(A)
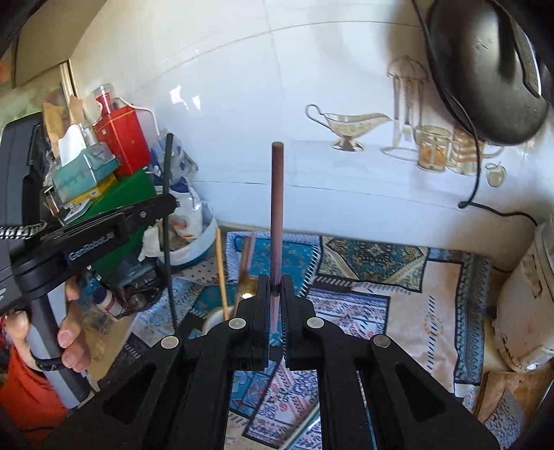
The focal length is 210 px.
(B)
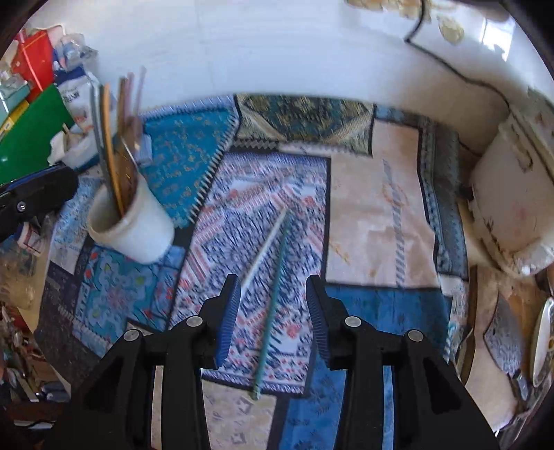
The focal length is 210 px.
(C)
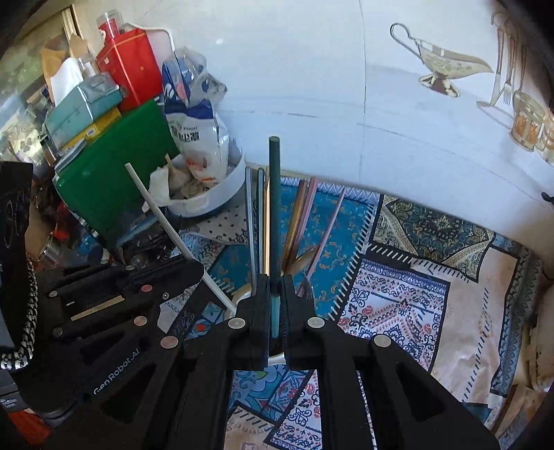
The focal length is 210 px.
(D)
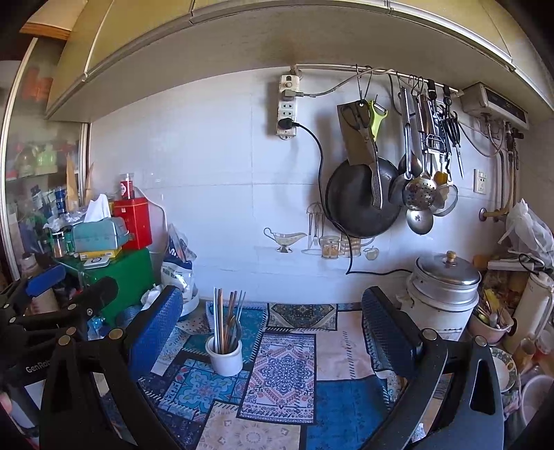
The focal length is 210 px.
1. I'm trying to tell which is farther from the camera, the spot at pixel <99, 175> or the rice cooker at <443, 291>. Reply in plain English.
The farther one is the spot at pixel <99, 175>.
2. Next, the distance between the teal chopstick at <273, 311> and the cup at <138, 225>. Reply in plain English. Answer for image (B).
Around 17.3 cm.
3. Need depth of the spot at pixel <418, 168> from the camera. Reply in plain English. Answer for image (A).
It's roughly 27.7 cm from the lens.
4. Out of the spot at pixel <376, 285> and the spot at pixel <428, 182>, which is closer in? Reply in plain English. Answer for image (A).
The spot at pixel <428, 182>.
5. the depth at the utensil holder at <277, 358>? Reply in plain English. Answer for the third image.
Looks like 18.2 cm.
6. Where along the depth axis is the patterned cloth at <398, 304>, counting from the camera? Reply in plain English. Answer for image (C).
Its depth is about 26.7 cm.
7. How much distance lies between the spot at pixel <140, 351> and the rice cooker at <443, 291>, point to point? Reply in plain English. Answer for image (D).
Just about 59.8 cm.
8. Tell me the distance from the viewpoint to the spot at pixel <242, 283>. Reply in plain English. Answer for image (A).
30.4 cm or so.
